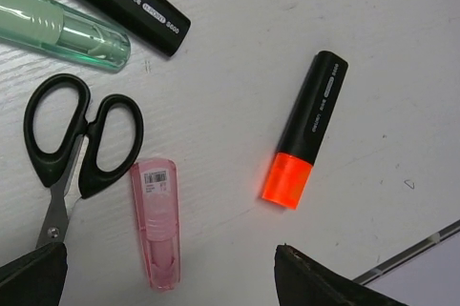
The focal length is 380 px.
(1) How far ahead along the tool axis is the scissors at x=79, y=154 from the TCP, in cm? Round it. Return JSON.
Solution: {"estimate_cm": 8}
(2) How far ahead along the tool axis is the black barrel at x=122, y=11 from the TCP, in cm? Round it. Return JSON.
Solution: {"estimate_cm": 12}
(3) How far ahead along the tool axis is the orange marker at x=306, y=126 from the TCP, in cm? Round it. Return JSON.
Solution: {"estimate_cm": 12}
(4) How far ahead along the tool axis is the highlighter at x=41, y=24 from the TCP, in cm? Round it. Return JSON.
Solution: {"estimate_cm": 11}
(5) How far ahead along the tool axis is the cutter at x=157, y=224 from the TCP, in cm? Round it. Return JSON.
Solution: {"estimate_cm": 5}
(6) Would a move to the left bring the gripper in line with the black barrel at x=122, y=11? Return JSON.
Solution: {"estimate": true}
